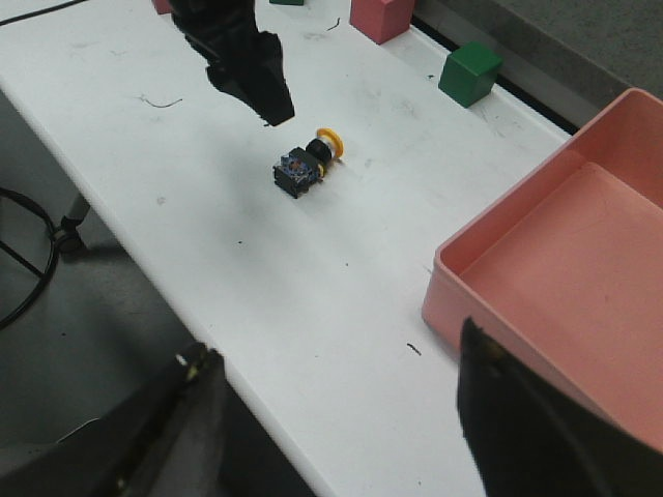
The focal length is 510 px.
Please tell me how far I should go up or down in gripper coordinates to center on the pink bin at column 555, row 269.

13.4 centimetres down

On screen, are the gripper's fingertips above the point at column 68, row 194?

no

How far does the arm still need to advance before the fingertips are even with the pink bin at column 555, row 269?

35.8 centimetres

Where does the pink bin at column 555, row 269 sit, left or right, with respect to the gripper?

right

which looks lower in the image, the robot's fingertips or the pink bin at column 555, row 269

the robot's fingertips

